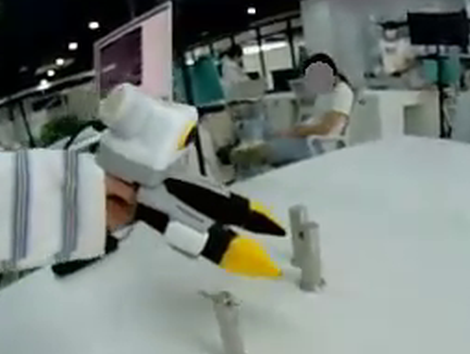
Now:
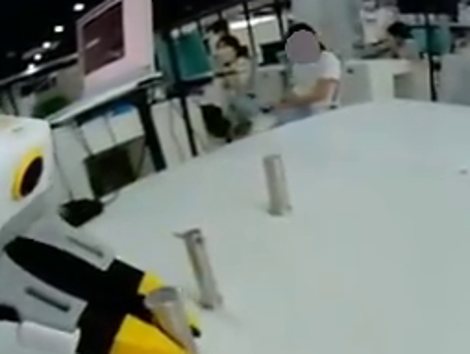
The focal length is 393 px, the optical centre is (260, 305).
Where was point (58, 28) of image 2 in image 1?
[72, 45]
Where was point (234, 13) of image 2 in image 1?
[246, 39]
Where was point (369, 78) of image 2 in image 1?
[379, 110]
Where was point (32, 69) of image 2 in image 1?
[44, 85]
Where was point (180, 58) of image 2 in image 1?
[194, 84]
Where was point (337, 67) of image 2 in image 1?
[350, 99]
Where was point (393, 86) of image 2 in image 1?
[403, 118]
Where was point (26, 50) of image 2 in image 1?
[40, 66]
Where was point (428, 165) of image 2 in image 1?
[447, 214]
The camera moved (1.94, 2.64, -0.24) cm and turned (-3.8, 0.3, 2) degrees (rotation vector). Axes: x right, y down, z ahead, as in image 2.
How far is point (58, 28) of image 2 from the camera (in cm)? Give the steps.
In image 1: (72, 45)
Lens distortion: too large to triangulate
Depth by eye ≈ 372.7 cm
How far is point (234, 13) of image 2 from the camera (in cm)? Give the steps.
In image 1: (246, 39)
Lens distortion: too large to triangulate
Depth by eye ≈ 465.1 cm
